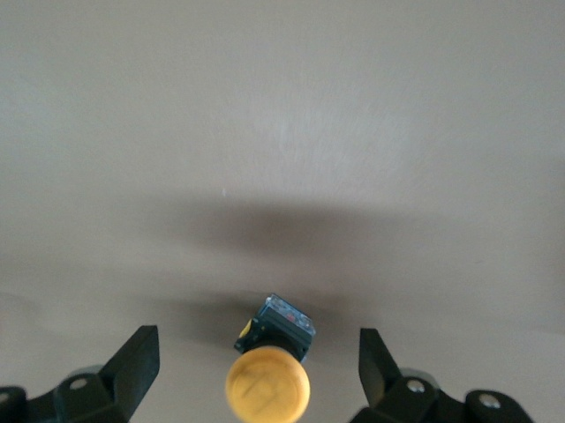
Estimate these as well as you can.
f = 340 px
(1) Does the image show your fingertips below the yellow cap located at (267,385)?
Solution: no
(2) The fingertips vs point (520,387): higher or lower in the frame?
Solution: higher
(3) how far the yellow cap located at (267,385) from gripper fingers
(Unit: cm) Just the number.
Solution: 2
